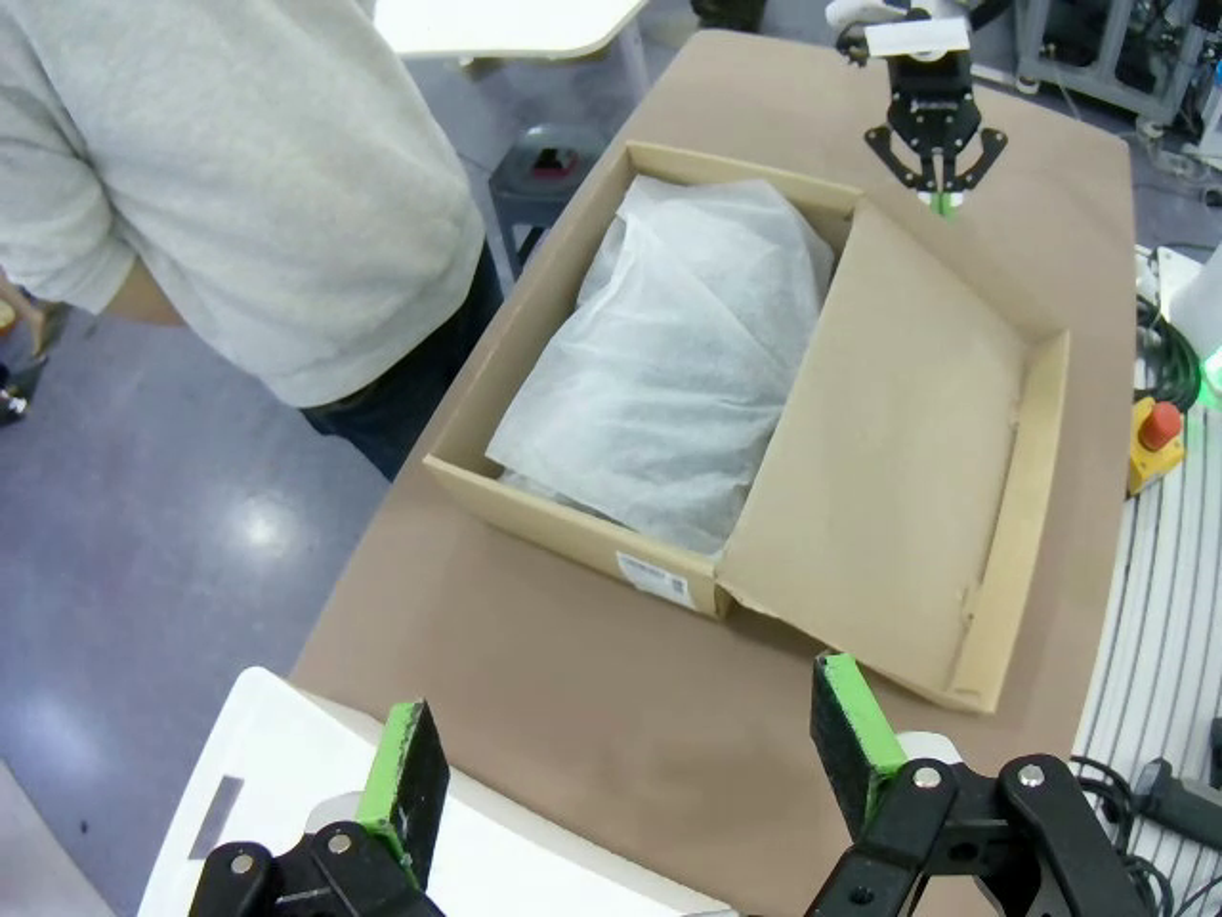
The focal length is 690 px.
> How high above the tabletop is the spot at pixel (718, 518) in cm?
8
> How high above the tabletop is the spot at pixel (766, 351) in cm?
9
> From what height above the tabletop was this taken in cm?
51
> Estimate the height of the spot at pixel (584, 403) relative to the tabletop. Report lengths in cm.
12
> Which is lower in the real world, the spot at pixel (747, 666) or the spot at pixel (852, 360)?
spot at pixel (747, 666)
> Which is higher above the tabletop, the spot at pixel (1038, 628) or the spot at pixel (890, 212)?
spot at pixel (890, 212)
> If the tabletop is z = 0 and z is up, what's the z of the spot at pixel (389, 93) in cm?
18
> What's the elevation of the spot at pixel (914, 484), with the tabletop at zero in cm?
6
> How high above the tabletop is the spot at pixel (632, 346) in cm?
12
